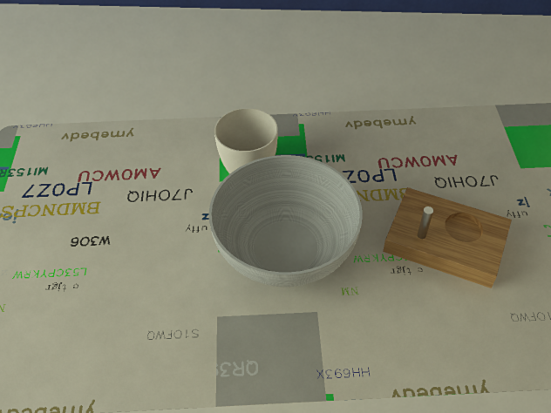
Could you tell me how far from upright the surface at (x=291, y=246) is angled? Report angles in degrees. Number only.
90
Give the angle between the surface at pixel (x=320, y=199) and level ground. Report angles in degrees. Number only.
51
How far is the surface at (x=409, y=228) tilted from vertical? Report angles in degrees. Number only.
90
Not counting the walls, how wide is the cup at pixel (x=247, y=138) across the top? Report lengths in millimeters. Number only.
56
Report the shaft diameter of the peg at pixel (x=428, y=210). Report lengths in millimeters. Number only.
8
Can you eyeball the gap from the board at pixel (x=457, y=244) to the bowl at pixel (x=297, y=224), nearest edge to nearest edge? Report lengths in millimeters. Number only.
30
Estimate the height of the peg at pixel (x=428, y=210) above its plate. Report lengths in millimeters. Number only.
34
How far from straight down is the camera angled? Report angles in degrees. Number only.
39
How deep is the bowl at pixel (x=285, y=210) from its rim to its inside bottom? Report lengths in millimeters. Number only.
51
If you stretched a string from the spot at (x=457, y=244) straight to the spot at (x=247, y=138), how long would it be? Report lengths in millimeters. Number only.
226
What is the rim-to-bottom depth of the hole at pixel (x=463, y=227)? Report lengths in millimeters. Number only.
6
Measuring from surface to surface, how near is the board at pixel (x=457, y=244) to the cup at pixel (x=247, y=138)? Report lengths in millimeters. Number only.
125
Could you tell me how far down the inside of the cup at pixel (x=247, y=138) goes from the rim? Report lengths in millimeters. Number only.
48
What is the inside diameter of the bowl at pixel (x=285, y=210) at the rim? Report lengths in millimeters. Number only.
121
